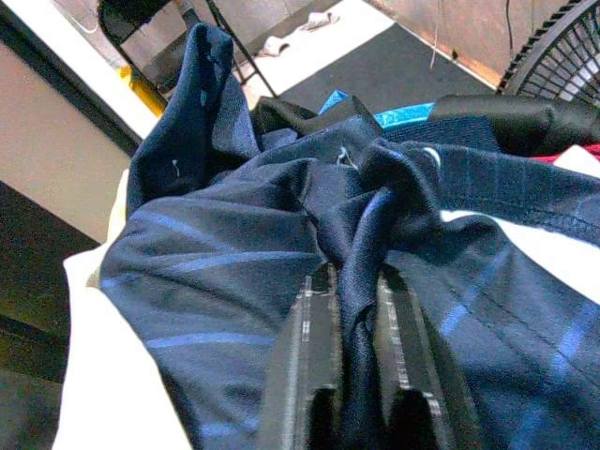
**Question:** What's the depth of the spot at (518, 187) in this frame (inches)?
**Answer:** About 4.9in.

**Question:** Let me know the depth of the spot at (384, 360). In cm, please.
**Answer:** Estimated at 7.7cm.

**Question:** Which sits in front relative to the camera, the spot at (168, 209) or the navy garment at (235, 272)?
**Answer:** That would be the navy garment at (235, 272).

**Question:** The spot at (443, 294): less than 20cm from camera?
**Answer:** yes

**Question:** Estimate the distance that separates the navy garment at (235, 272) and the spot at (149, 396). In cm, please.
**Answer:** ~3.8cm

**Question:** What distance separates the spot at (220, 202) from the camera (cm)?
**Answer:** 13.1cm.

